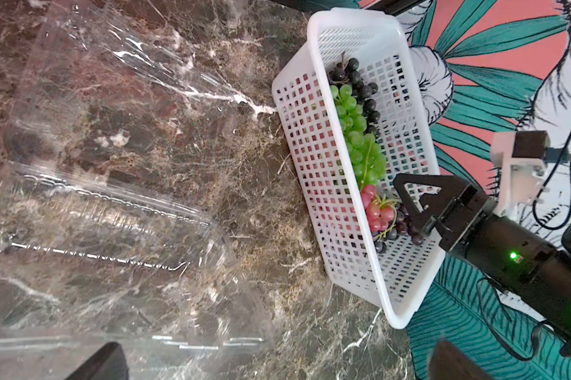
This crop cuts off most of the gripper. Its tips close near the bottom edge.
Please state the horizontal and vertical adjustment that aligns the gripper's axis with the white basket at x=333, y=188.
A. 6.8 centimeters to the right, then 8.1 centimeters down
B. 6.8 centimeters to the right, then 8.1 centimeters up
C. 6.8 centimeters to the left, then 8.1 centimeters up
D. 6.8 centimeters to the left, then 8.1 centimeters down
A
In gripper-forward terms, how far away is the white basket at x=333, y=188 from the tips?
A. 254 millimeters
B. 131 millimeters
A
